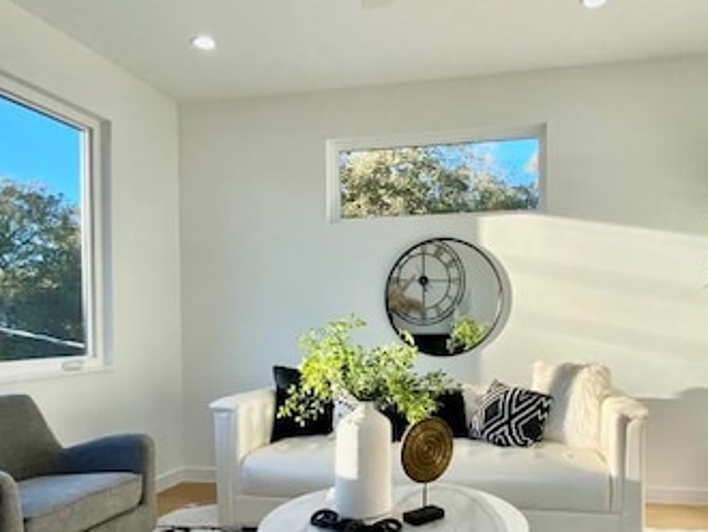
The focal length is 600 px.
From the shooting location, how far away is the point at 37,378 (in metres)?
3.15

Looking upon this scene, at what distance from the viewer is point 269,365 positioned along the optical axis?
411cm

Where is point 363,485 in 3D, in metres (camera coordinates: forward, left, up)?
(1.89, -0.04, -0.72)

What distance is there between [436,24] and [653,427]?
8.51ft

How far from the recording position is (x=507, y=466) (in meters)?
2.62

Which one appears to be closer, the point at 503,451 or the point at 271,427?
the point at 503,451

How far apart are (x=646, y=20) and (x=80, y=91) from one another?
305 cm

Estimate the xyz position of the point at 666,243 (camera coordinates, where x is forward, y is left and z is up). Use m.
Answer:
(3.40, -1.87, 0.13)

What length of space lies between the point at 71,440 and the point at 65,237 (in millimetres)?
1126

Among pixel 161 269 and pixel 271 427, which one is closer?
pixel 271 427

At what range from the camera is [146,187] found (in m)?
4.12

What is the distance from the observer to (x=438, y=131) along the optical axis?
392cm

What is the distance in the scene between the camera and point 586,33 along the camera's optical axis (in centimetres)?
323

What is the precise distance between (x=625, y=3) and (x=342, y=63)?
1.60 m

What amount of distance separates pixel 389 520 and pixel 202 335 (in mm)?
2743

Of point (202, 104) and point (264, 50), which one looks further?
point (202, 104)

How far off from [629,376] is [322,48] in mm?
2611

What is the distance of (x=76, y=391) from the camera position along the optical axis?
3388 millimetres

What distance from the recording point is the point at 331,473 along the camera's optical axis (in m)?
2.83

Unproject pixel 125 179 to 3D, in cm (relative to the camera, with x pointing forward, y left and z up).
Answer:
(393, 136, 50)

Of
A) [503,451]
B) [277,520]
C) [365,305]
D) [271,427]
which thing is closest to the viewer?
[277,520]

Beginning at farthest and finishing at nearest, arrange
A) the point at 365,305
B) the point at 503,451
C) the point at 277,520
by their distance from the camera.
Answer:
the point at 365,305 → the point at 503,451 → the point at 277,520

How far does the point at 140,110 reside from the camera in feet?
13.5
